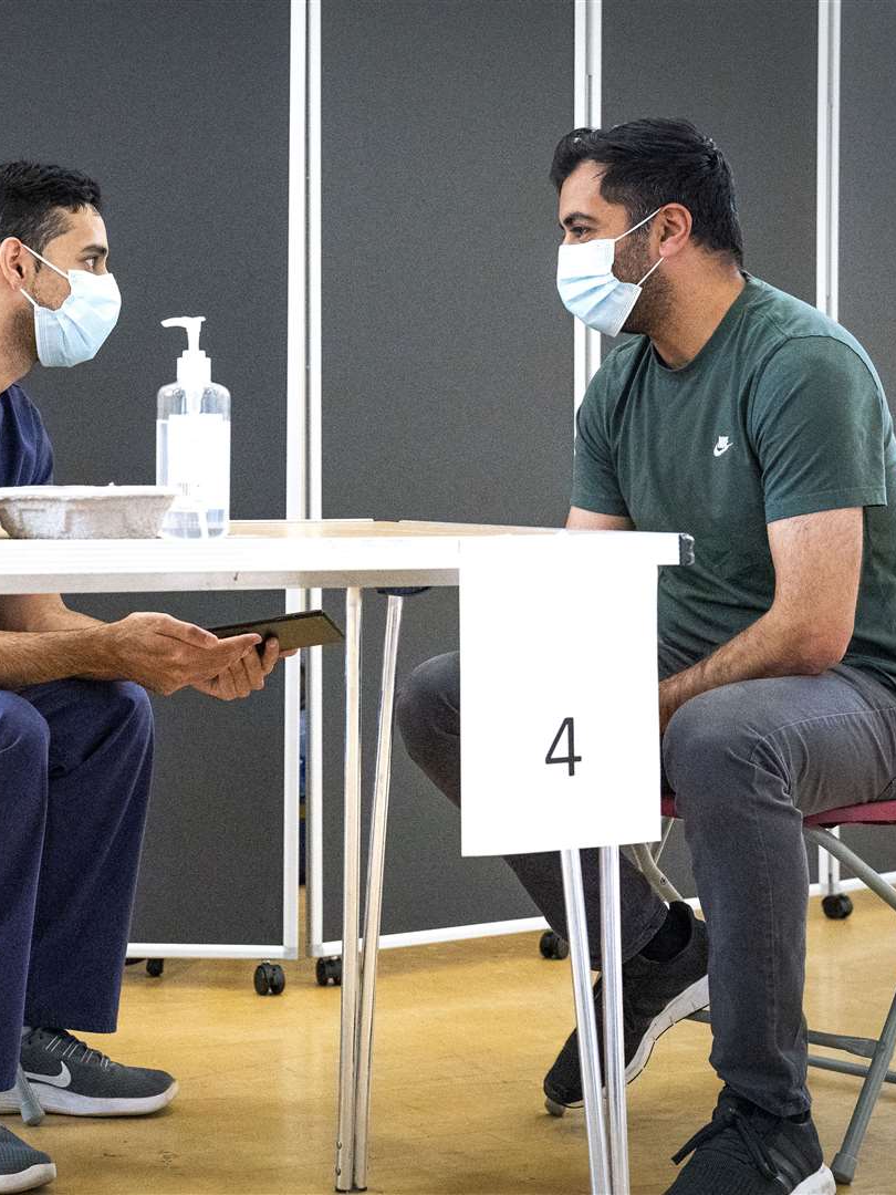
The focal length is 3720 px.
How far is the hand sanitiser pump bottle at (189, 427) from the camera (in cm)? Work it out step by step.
Edges: (194, 316), (193, 538)
Physical span ~ 24.0 cm
Span in pixels = sqrt((194 - 193)**2 + (538 - 316)**2) = 222 px
Depth = focal length * physical span / span in pixels = 3720 * 24.0 / 222 = 402.2 cm
